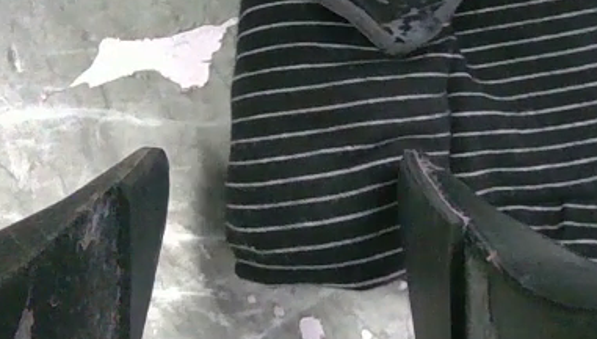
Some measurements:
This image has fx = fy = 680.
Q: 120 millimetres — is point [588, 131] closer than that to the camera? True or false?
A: False
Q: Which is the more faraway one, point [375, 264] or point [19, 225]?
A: point [375, 264]
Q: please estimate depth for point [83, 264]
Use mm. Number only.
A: 102
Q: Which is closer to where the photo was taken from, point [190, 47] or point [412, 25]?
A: point [412, 25]
